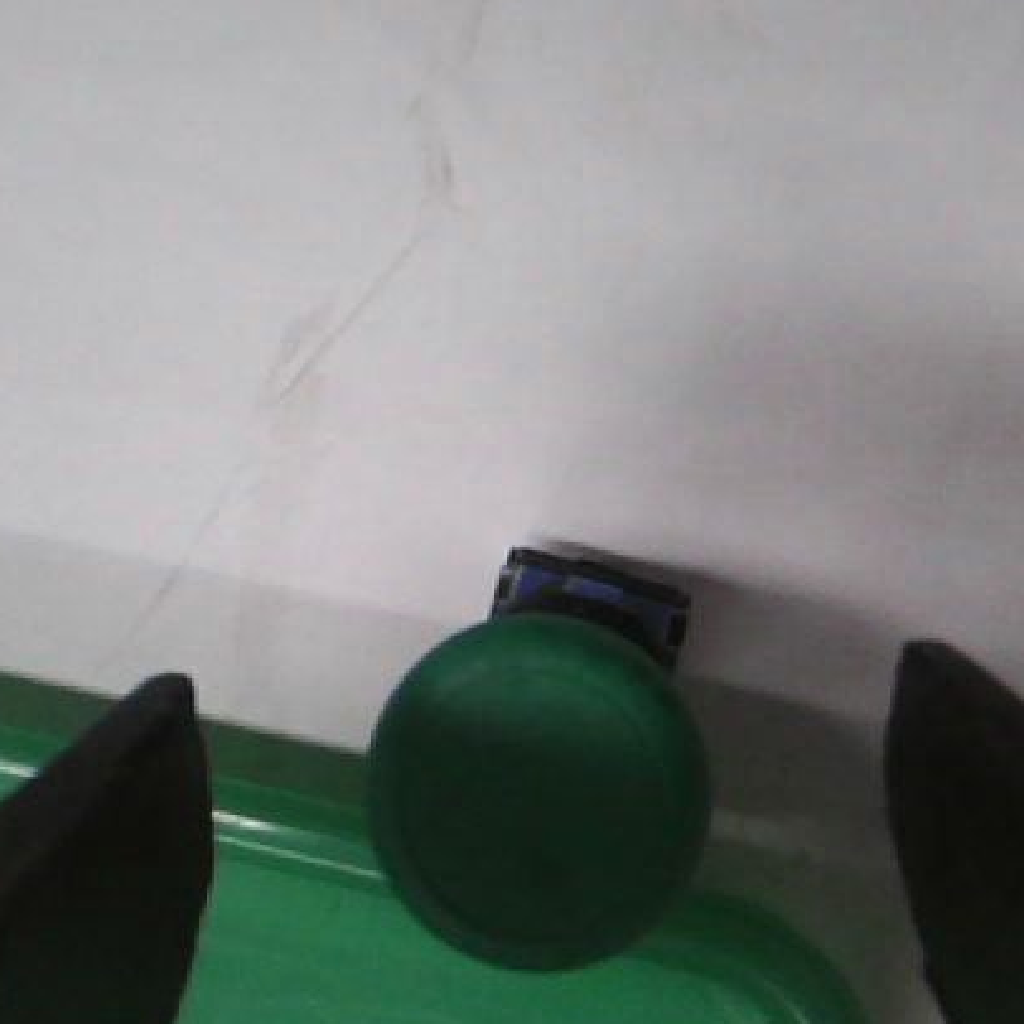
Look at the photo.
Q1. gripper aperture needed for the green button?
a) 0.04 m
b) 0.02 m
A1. a

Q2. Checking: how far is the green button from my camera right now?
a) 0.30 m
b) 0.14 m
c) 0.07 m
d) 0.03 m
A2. b

